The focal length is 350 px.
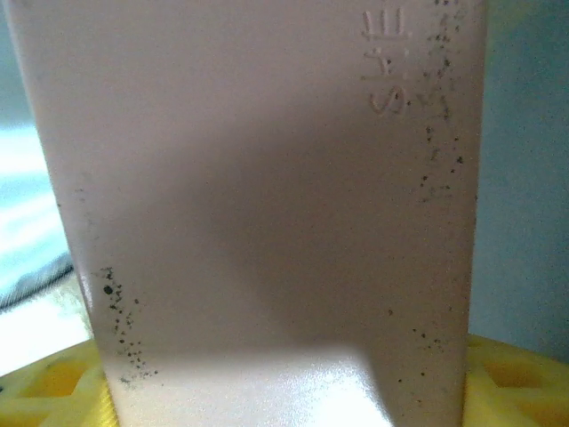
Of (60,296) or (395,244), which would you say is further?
(60,296)

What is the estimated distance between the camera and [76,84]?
0.050 m

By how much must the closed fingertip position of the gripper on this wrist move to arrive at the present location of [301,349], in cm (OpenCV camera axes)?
(0.1, -1.2, -3.4)

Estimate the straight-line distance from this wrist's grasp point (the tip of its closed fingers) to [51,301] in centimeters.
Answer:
58.9

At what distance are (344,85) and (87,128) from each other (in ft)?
0.127

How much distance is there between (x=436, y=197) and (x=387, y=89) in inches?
0.72

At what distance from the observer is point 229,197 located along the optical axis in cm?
5.3

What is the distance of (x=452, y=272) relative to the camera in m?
0.057

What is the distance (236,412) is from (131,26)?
0.214 feet

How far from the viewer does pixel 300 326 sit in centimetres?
5.8

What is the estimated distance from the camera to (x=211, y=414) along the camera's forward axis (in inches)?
2.47

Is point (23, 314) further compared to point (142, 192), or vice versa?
point (23, 314)

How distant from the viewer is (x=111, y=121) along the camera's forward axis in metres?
0.051

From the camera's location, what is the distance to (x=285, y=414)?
2.48 inches

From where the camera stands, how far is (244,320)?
0.191 ft

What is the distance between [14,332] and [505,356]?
0.650 meters

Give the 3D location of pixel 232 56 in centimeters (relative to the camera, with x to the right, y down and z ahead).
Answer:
(-0.8, -2.2, 4.9)

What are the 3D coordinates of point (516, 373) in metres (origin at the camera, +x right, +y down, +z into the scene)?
(0.044, 0.031, 0.066)

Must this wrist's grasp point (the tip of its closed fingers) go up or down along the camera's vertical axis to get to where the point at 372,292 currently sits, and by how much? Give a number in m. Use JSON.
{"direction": "up", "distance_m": 0.023}

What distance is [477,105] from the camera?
0.168 ft

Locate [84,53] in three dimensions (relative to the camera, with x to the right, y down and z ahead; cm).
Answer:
(-2.9, -2.3, 4.9)

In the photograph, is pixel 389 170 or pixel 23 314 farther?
pixel 23 314

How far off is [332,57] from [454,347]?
0.051m

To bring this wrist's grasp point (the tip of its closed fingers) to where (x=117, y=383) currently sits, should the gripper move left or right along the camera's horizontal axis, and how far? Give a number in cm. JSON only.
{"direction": "left", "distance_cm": 3.2}

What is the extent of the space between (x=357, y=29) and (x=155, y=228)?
42 millimetres
